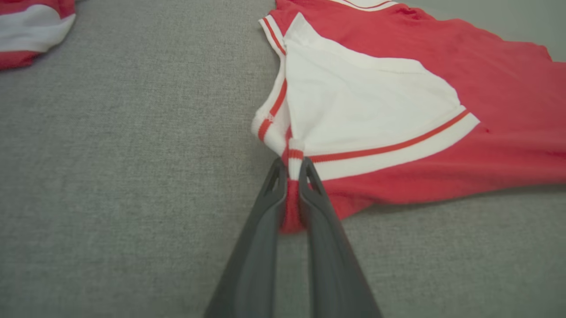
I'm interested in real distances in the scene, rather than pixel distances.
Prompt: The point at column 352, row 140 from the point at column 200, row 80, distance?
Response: The vector from the point at column 352, row 140 to the point at column 200, row 80 has a length of 10.7 cm.

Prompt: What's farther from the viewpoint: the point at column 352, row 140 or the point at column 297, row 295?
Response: Measured from the camera, the farther of the point at column 352, row 140 and the point at column 297, row 295 is the point at column 352, row 140.

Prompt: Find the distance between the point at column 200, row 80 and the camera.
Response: Judging by eye, the point at column 200, row 80 is 14.6 cm from the camera.

